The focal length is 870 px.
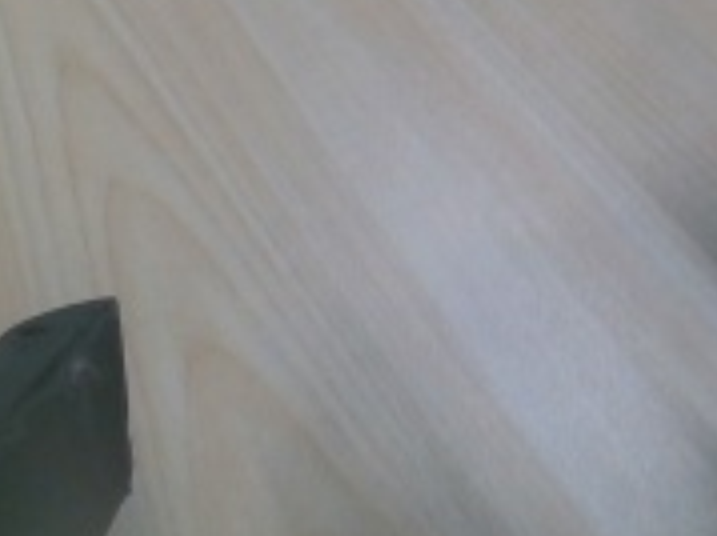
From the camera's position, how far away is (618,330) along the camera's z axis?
0.433 feet

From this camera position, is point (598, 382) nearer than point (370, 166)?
Yes

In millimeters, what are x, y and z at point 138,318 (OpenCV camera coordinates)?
(-38, 9, 153)

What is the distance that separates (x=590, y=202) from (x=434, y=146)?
0.031 meters

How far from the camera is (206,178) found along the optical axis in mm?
167

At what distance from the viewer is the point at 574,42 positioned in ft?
0.545

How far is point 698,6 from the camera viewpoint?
164mm

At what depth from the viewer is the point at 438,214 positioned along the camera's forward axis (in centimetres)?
15.1

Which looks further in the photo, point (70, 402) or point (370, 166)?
point (370, 166)

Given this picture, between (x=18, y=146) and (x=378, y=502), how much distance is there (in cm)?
11.1

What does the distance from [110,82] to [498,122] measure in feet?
0.278

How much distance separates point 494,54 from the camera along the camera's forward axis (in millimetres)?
169

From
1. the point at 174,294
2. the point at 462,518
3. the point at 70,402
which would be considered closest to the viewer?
the point at 70,402

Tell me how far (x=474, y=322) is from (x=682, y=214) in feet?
0.127

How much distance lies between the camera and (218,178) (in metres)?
0.166

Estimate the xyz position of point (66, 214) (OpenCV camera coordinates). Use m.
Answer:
(-0.056, -0.010, 0.170)

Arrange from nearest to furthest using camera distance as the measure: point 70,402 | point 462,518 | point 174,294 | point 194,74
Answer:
1. point 70,402
2. point 462,518
3. point 174,294
4. point 194,74

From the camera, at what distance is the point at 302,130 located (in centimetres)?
16.9

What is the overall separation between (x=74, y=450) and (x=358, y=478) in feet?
0.174

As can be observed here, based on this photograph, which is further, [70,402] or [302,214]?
[302,214]

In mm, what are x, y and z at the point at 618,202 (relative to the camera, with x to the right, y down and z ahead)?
(43, -11, 144)

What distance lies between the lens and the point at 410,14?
18.0 cm

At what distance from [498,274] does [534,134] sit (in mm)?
30
